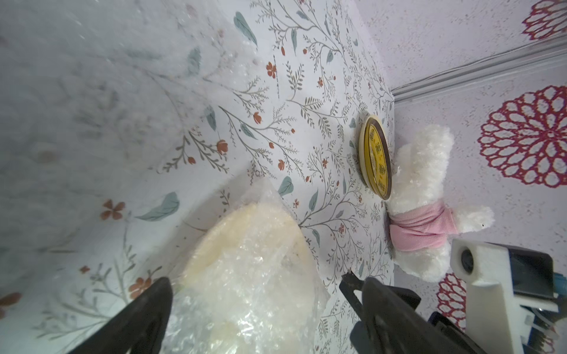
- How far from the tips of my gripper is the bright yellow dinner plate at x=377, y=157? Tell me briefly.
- 40.0 centimeters in a straight line.
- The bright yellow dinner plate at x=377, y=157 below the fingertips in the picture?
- No.
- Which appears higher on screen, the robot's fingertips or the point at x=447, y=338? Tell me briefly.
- In the shot, the robot's fingertips appear higher than the point at x=447, y=338.
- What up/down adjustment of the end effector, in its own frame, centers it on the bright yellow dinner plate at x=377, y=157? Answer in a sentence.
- The gripper should go 6.7 centimeters down.
